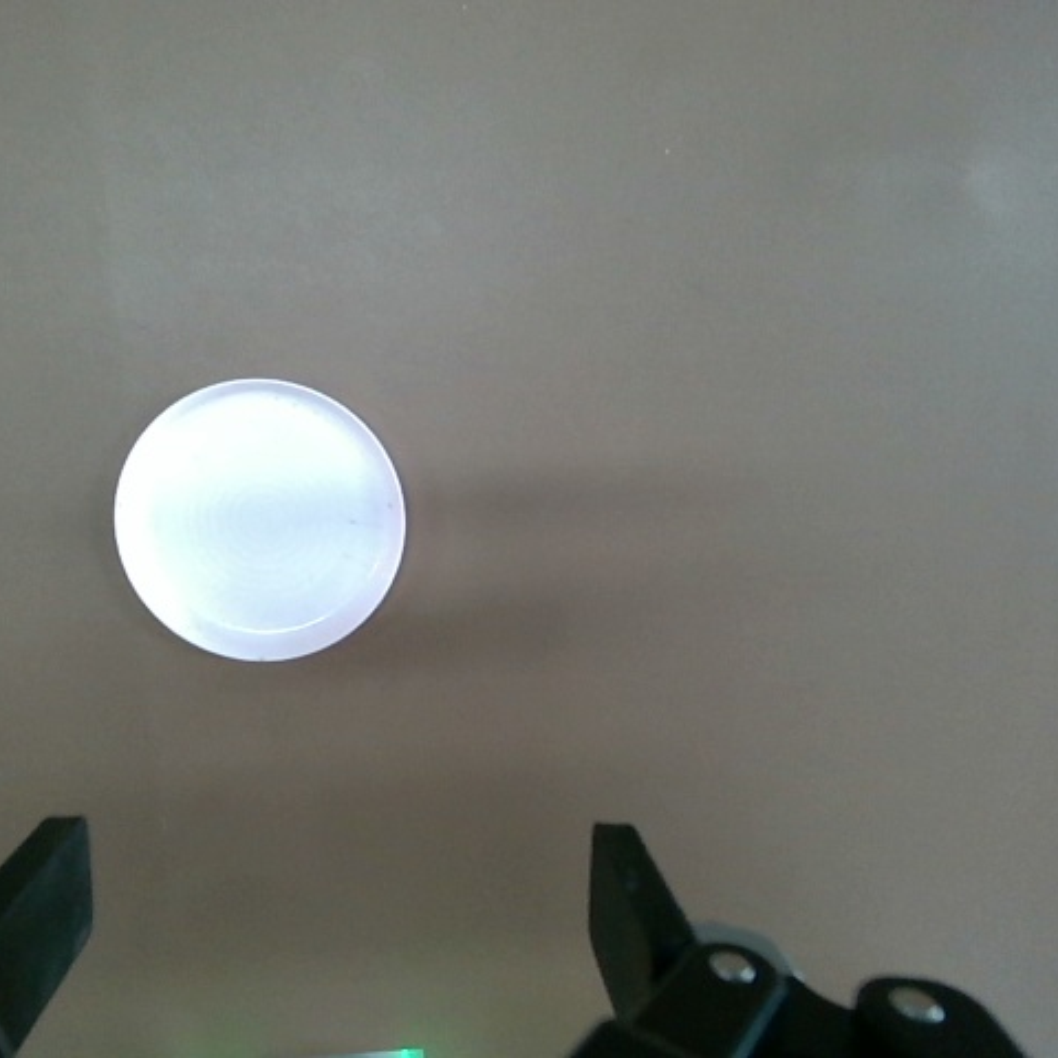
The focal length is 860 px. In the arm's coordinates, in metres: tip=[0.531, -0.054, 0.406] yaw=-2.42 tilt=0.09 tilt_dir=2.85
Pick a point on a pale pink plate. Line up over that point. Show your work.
Pale pink plate: pixel (261, 519)
Going straight down, the gripper lands at: (355, 507)
Offset right in the picture: about -0.062 m
Offset up in the picture: about -0.007 m
Picture right, in the arm's axes = (cos(yaw), sin(yaw)) = (cos(-2.42), sin(-2.42)) = (-0.751, -0.661)
Picture up, in the arm's axes = (-sin(yaw), cos(yaw)) = (0.661, -0.751)
Move = offset right * picture right + offset up * picture up = -0.062 * (-0.751, -0.661) + (-0.007) * (0.661, -0.751) = (0.042, 0.046) m
Goal = tip + move = (0.531, -0.054) + (0.042, 0.046) = (0.573, -0.008) m
Length of the move = sqrt(0.042^2 + 0.046^2) = 0.062 m
Already lined up (within 0.02 m)? 0.062 >= 0.02, so no
